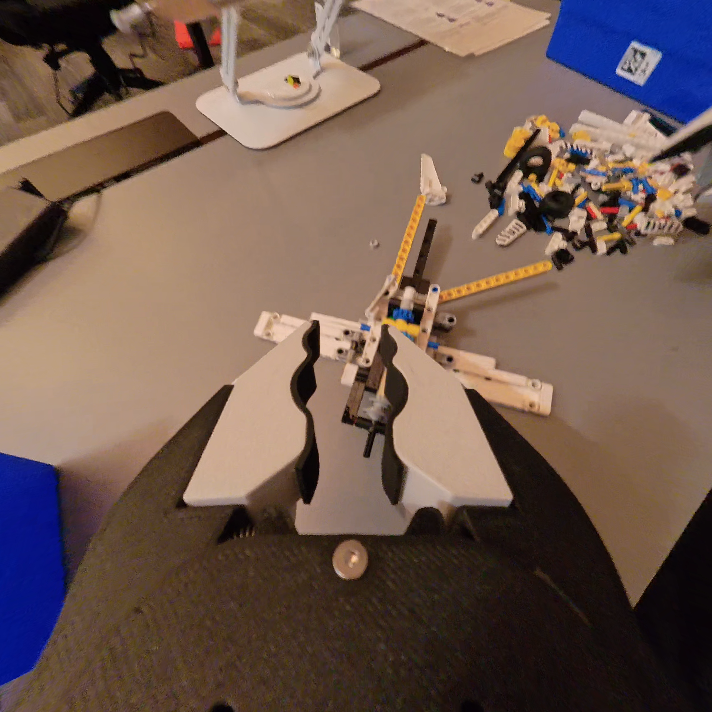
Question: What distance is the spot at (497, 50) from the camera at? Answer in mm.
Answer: About 467 mm.

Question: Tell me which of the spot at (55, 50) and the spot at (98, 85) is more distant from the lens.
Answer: The spot at (98, 85).

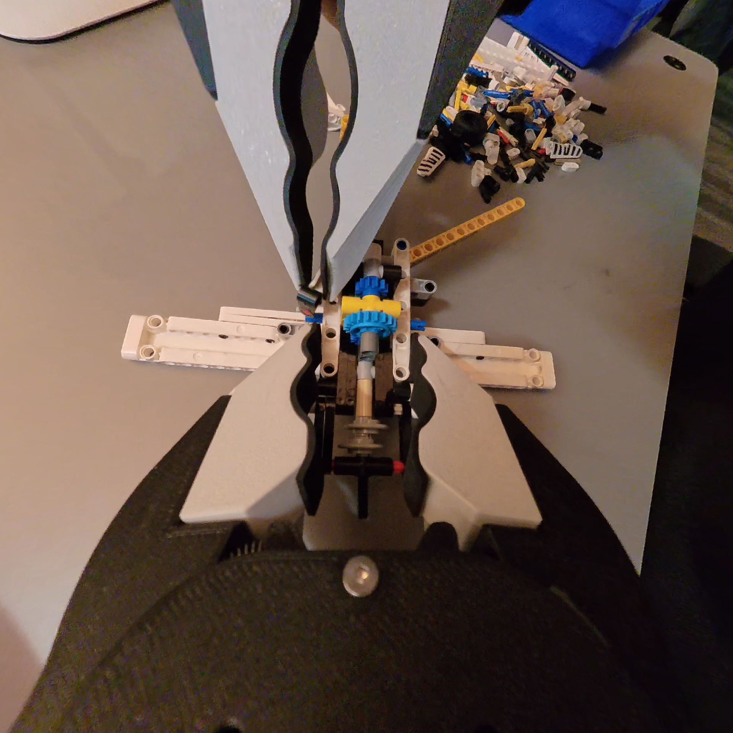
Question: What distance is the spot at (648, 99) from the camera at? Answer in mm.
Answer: About 374 mm.

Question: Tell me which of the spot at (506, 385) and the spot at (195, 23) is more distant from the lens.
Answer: The spot at (506, 385).

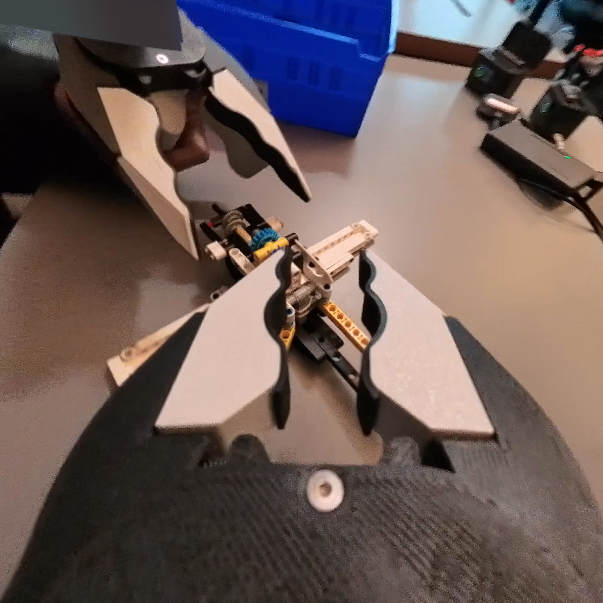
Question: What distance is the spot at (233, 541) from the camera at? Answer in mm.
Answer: About 48 mm.

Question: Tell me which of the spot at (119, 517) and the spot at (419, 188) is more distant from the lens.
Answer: The spot at (419, 188).

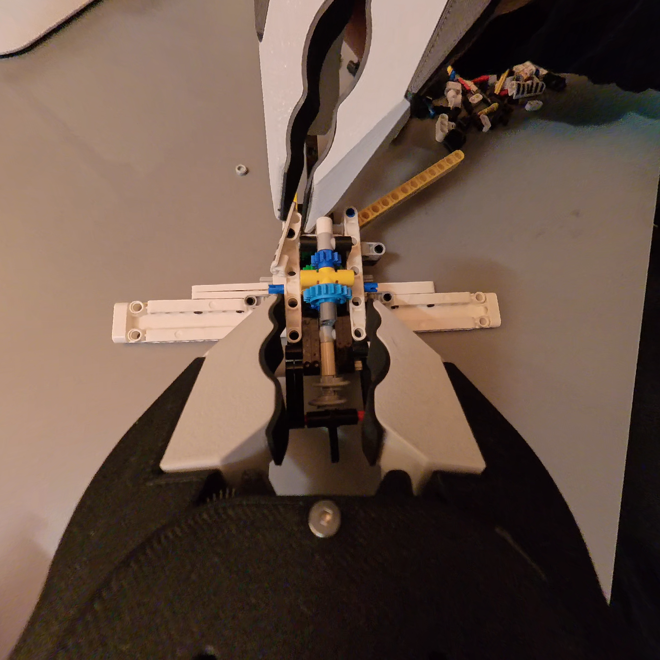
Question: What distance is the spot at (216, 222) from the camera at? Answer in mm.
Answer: About 192 mm.

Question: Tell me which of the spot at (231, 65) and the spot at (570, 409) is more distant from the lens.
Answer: The spot at (231, 65).

